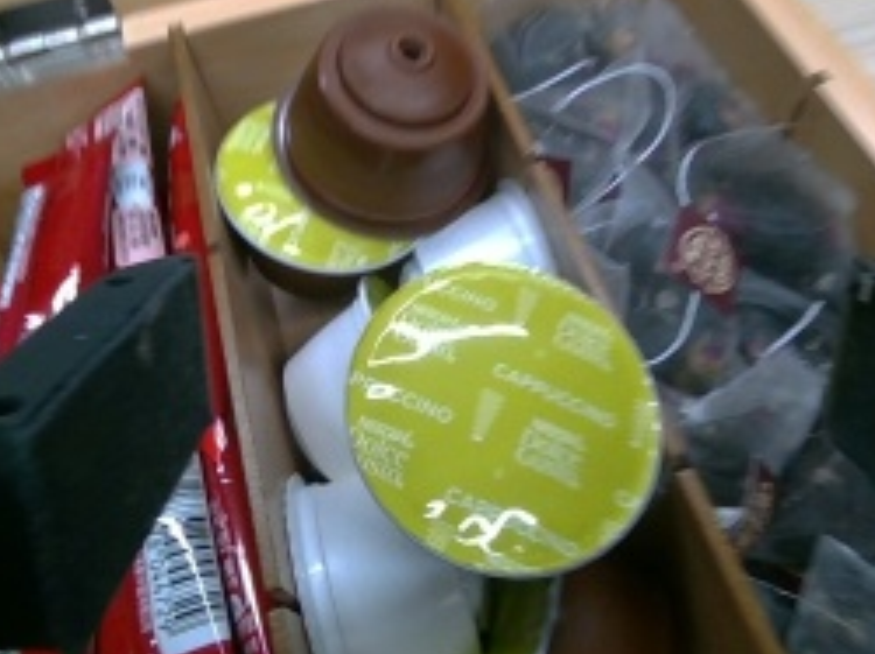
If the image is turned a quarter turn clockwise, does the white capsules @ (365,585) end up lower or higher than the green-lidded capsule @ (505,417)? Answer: higher
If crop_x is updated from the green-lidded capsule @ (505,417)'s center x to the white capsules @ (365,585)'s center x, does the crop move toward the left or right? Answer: left
